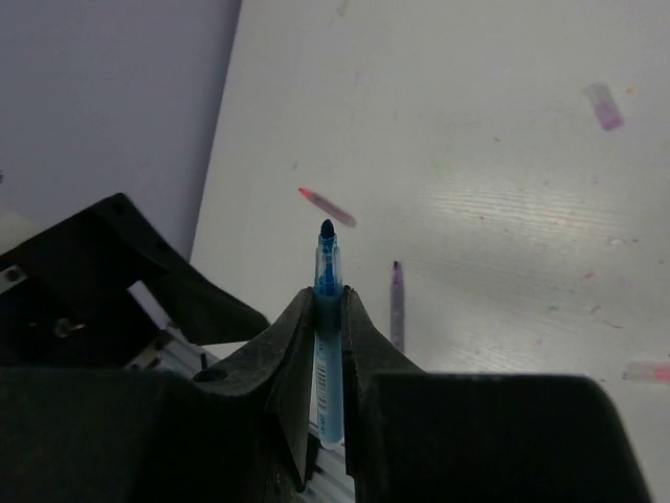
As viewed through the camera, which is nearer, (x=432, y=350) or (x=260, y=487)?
(x=260, y=487)

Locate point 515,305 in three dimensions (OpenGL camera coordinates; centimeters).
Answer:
(15.4, -5.0, -36.6)

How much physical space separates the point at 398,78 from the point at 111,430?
0.493 metres

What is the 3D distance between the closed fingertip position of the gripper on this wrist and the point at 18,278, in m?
0.165

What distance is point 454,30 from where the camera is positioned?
1.409ft

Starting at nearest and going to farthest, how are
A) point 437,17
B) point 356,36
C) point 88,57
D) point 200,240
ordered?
point 437,17 < point 356,36 < point 88,57 < point 200,240

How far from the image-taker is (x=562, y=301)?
13.45 inches

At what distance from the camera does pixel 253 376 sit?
75 millimetres

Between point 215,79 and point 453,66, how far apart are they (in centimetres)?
45.8

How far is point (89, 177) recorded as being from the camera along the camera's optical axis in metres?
0.601

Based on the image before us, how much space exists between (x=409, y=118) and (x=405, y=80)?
47 millimetres

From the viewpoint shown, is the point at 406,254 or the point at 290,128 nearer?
the point at 406,254

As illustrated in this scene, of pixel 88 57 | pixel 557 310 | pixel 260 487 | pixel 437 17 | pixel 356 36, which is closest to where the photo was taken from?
pixel 260 487

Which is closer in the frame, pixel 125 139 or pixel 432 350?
pixel 432 350

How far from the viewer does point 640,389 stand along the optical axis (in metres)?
0.303

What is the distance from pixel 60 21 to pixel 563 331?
0.701 meters

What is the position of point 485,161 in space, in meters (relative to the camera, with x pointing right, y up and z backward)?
(0.137, 0.084, -0.396)

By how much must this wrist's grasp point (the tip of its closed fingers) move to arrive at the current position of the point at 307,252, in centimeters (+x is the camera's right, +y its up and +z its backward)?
(-4.2, 1.5, -39.1)

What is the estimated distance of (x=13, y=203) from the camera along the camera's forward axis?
540 millimetres

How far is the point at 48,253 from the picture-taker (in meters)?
0.208

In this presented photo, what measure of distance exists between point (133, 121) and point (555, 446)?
2.367 feet

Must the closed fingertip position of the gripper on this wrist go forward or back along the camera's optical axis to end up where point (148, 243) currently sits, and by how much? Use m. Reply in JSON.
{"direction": "forward", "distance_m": 0.079}

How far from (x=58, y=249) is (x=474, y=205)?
1.101 ft

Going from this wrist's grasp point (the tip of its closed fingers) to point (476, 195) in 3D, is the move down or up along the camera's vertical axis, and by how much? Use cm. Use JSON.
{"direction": "up", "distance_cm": 7.1}

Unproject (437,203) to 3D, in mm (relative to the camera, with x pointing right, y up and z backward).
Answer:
(97, 47, -425)

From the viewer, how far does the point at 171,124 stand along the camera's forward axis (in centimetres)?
67.5

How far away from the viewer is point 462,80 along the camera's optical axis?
0.419 meters
